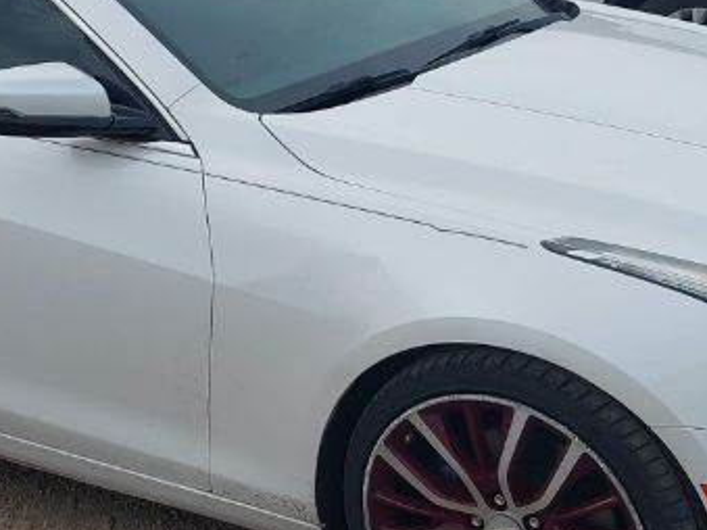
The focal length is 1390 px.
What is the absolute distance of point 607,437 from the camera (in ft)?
8.19

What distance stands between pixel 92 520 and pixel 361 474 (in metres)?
1.06

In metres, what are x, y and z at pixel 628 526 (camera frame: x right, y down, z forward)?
(0.50, 0.48, 2.58)

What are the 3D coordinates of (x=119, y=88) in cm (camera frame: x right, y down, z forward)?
(-51, -38, 301)

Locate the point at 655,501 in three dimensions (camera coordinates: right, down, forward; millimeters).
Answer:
(533, 419, 2490)

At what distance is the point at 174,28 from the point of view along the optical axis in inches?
123

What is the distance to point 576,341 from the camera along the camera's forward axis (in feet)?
8.15

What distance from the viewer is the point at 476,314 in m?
2.56

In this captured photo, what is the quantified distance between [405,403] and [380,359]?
3.8 inches

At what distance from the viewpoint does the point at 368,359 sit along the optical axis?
270cm

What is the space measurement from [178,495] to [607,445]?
105 cm

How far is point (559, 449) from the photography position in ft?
8.55

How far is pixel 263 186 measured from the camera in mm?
2825

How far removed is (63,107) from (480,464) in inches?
43.7

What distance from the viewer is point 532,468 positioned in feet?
8.69

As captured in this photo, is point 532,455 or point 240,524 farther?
point 240,524

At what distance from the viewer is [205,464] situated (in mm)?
2995

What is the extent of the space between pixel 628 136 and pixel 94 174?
1.13 m

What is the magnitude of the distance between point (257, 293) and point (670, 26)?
177 centimetres
